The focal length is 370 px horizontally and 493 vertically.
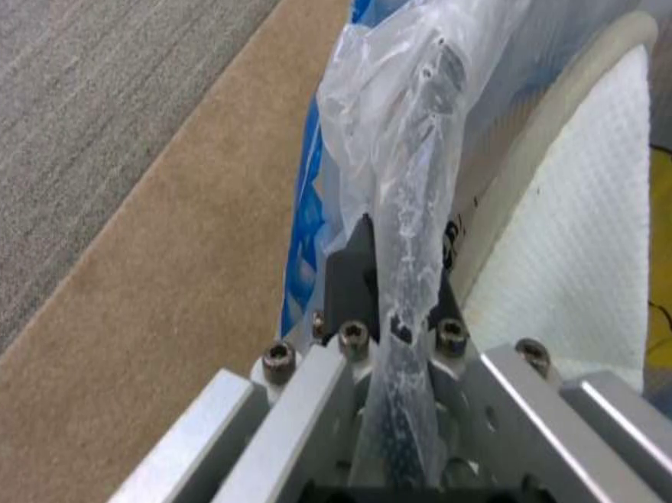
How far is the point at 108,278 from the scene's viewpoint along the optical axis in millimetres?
429

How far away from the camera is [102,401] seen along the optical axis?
1.251 ft

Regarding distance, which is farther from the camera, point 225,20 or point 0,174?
point 225,20

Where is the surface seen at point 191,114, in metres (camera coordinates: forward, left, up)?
(0.525, 0.202, 0.145)

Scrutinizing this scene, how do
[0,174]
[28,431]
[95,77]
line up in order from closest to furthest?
[28,431] < [0,174] < [95,77]

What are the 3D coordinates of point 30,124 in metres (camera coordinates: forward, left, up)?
(0.507, 0.415, 0.130)

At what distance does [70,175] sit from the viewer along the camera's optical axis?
483mm

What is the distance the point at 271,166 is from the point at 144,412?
0.872 feet

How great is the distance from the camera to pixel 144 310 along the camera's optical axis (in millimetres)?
419

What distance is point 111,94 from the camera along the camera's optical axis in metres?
0.535

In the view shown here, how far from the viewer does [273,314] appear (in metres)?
0.427

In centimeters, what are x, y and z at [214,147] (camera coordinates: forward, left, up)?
(50.7, 16.4, 10.6)

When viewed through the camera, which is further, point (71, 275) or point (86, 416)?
point (71, 275)

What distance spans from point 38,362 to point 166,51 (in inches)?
14.54

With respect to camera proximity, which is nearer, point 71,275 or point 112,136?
point 71,275

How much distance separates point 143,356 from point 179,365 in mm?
40

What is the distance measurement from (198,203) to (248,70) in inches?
7.44

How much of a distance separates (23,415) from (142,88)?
34.7cm

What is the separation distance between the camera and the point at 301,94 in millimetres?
553

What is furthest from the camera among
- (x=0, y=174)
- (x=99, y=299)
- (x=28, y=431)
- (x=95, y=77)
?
(x=95, y=77)

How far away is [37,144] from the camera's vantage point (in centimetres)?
49.6

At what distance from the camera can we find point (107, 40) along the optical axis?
572 millimetres

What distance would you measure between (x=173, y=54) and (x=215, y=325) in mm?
348
